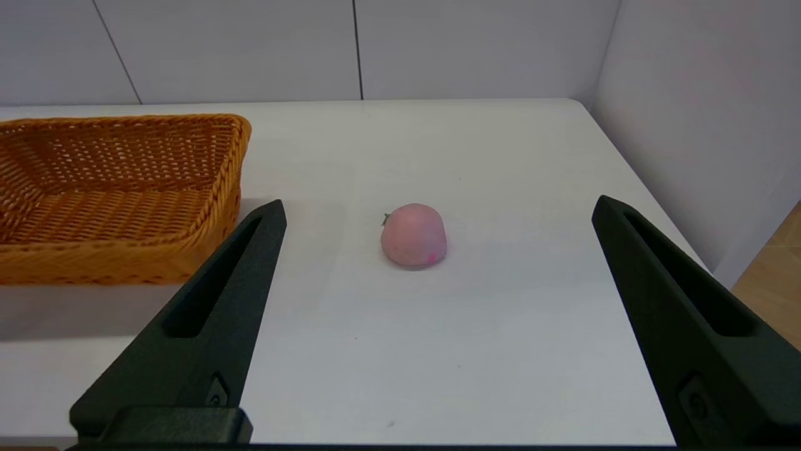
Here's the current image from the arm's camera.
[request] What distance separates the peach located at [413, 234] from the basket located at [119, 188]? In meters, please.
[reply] 0.349 m
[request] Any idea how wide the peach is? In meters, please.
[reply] 0.057 m
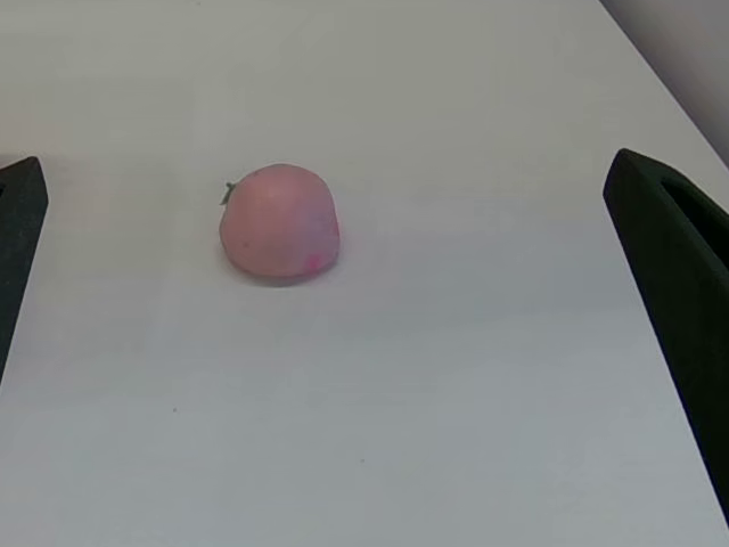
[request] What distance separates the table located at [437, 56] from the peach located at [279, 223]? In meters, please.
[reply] 0.269 m
